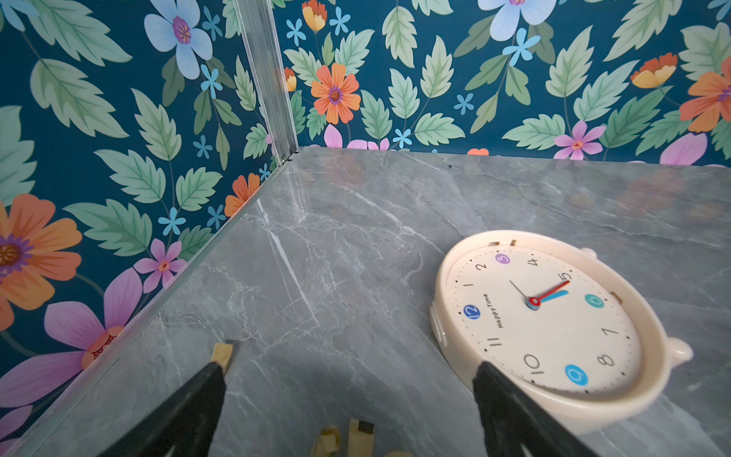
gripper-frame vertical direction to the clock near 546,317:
Down.
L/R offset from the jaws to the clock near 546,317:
13 cm right.
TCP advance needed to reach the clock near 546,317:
6 cm.
